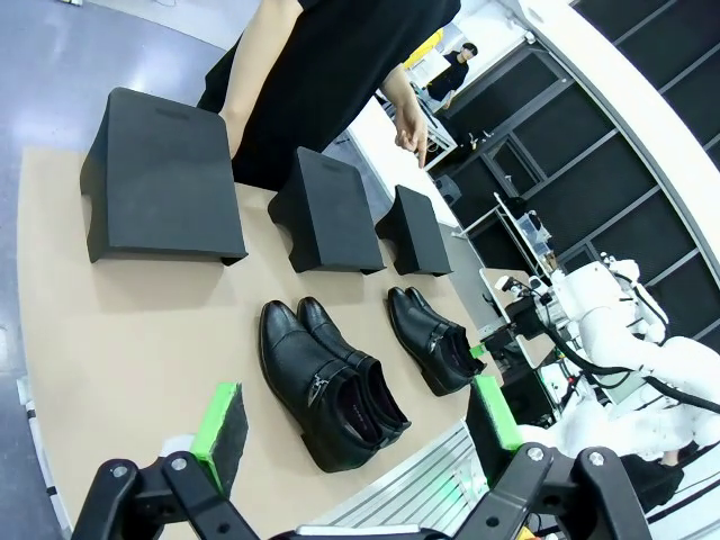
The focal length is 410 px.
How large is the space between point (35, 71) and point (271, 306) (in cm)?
196.1

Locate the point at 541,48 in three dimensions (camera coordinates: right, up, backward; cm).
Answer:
(221.6, 276.5, -408.4)

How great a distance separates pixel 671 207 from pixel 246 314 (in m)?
4.585

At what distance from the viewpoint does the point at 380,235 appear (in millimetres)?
1111

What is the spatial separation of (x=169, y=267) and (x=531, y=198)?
15.351 feet

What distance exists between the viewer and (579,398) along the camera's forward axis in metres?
2.230

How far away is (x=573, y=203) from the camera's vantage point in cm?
418.8

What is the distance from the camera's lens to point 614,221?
3888 mm

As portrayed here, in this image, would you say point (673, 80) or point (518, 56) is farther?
point (518, 56)

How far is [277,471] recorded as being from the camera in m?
0.478

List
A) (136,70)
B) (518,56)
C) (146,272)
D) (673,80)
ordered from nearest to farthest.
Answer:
(146,272) → (136,70) → (673,80) → (518,56)

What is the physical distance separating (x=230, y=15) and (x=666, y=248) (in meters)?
4.806

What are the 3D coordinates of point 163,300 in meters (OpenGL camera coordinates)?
(-0.258, -0.033, -0.496)

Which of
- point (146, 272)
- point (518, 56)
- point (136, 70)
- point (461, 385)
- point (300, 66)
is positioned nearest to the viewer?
point (146, 272)

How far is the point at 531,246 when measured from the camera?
4330 millimetres

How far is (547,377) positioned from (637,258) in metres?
2.840

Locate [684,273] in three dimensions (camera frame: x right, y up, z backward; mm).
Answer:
(3486, 25, -3393)

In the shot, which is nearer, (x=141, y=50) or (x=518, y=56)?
(x=141, y=50)

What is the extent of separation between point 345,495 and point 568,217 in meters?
4.543

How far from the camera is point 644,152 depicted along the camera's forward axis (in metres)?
3.440

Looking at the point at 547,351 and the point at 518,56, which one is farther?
the point at 518,56

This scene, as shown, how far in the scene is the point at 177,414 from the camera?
0.424 meters

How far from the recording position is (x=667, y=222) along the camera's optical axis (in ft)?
11.427
